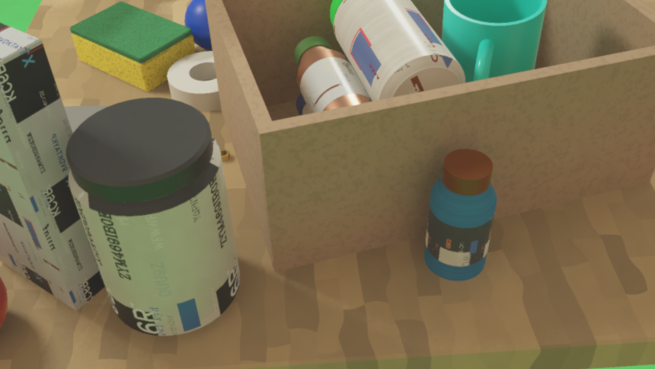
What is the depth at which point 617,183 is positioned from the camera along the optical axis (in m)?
0.53

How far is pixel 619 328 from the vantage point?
44.1cm

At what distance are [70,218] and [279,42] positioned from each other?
24.4cm

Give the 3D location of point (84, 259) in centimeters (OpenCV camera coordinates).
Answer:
(-15.6, 4.8, 44.8)

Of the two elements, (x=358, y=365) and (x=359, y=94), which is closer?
(x=358, y=365)

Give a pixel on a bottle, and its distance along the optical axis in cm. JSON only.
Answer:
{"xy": [461, 216], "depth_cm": 43.4}

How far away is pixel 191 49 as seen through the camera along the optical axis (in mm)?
674

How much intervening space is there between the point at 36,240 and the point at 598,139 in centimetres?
38.0

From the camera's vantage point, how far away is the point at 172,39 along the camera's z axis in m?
0.65

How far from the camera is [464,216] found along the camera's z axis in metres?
0.43

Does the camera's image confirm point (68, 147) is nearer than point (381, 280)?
Yes

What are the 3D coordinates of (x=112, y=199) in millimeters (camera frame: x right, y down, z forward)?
(-113, 8, 365)

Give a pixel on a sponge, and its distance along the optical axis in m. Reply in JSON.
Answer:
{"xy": [132, 44], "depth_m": 0.645}

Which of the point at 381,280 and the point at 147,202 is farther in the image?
the point at 381,280

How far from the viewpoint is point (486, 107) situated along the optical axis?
44.2 cm

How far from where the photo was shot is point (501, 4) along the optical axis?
54.4cm

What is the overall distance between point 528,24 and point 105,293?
1.129ft

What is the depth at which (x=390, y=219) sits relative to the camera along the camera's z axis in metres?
0.48

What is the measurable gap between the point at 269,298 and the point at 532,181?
0.20 m

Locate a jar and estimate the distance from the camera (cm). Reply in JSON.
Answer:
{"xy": [156, 213], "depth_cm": 36.9}
